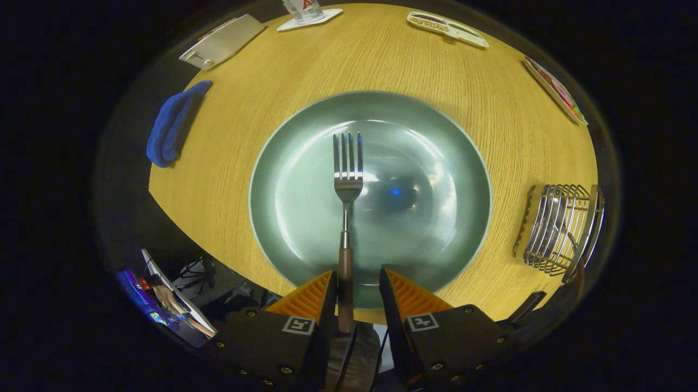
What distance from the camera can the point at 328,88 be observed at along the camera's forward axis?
0.507 ft

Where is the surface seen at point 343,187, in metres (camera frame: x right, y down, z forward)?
(-0.008, -0.015, 0.150)

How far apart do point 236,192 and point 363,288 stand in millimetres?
185

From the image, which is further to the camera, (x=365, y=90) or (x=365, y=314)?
(x=365, y=314)

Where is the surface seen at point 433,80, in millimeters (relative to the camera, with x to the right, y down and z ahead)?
(88, -155, 137)

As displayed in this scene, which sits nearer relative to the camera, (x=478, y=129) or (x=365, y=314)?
(x=478, y=129)

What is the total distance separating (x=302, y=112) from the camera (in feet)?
0.42

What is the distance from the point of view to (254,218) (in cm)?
14.1

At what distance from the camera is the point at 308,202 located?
0.16 metres

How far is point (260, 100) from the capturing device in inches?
6.58

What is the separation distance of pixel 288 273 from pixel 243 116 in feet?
0.72

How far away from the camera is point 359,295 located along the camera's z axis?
14.5cm

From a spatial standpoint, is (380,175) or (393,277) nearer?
(393,277)

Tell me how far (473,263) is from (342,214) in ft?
0.49

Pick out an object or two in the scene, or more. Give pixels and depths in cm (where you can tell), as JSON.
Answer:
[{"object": "metal fork", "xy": [347, 169], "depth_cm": 15.0}, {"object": "round wooden table", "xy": [229, 179], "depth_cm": 18.1}, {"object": "blue cloth", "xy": [172, 128]}, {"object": "white coaster", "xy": [329, 15]}, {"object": "grey-green plate", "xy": [436, 163], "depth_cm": 13.9}, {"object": "wire cutlery holder", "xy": [561, 228]}]

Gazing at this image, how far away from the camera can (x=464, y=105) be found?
0.14 meters

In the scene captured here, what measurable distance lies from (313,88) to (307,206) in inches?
5.95

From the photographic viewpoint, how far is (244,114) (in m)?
0.17
